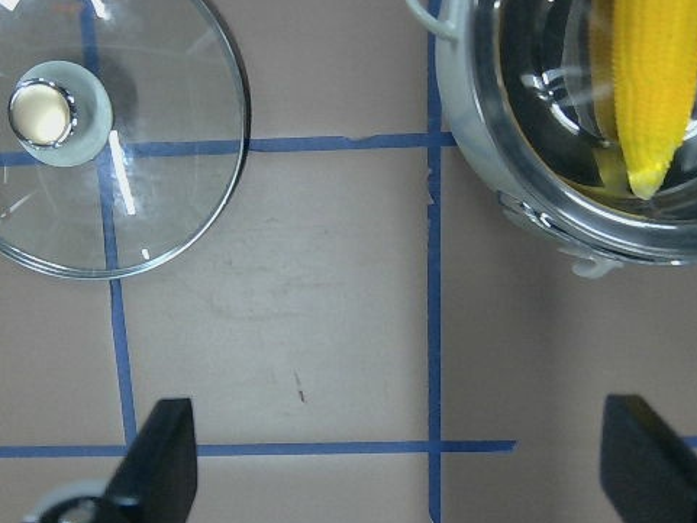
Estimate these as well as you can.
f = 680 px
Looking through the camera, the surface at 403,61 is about 0.466 m away.
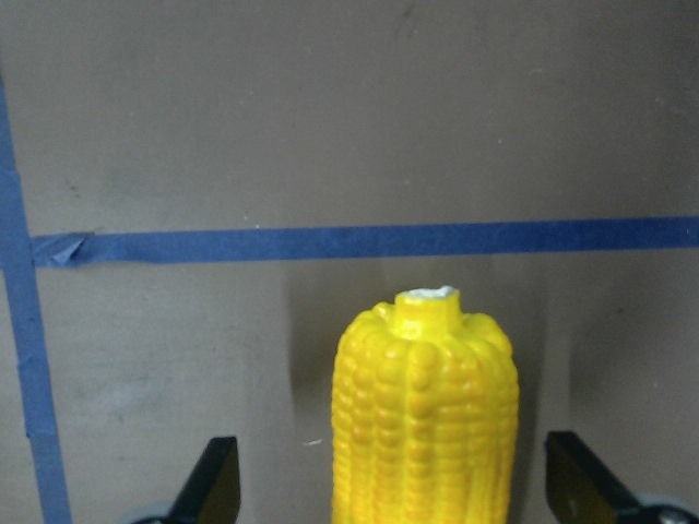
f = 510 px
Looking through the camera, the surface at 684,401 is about 0.170 m away.
